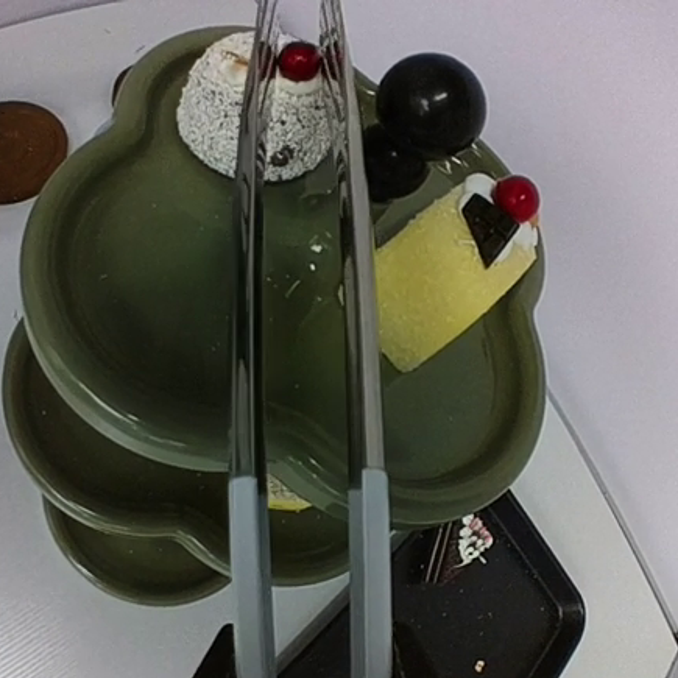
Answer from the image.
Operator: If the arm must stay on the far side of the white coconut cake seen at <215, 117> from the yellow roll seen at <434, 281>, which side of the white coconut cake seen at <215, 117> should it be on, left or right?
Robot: Left.
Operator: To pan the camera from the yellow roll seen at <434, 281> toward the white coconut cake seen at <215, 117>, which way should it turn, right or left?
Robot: Left.
